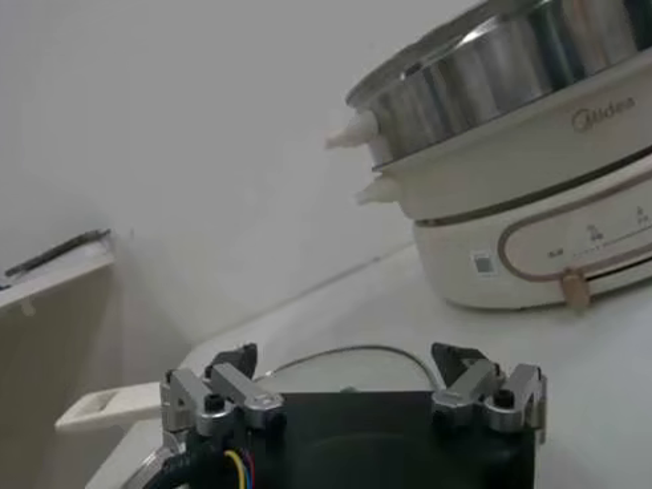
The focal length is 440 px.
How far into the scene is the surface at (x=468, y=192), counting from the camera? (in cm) 33.6 centimetres
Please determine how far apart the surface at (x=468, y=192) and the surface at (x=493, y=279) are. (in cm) 7.3 centimetres
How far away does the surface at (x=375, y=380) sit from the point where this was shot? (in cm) 36.3 centimetres
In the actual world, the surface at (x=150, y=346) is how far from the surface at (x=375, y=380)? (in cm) 56.9 centimetres
